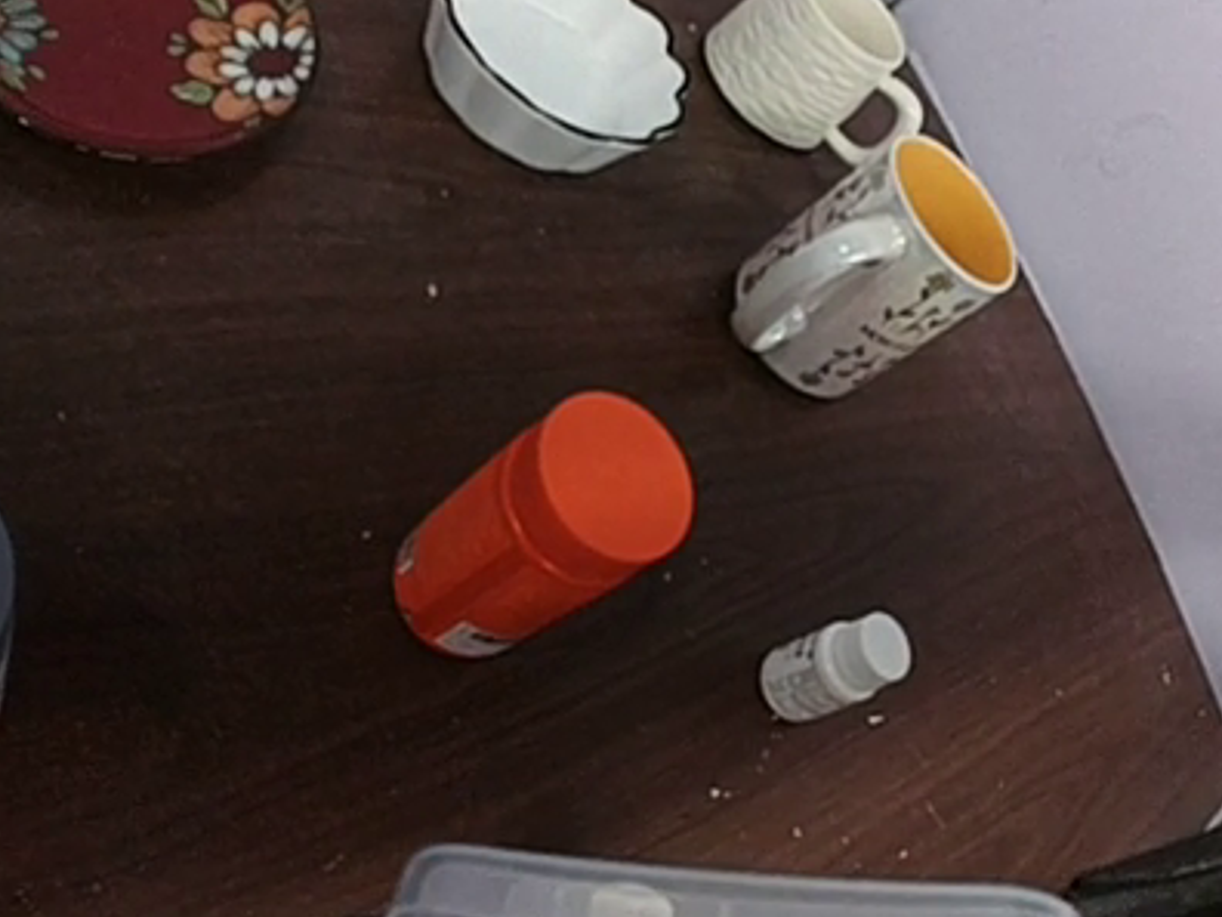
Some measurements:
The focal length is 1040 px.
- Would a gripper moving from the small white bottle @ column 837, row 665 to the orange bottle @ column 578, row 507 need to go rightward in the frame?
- no
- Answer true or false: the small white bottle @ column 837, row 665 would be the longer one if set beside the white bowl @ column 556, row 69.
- false
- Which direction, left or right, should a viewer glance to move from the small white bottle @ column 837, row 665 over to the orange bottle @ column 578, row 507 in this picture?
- left
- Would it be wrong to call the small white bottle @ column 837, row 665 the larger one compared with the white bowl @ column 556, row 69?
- yes
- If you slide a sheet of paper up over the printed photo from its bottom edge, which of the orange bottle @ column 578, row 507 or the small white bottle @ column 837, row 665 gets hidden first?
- the small white bottle
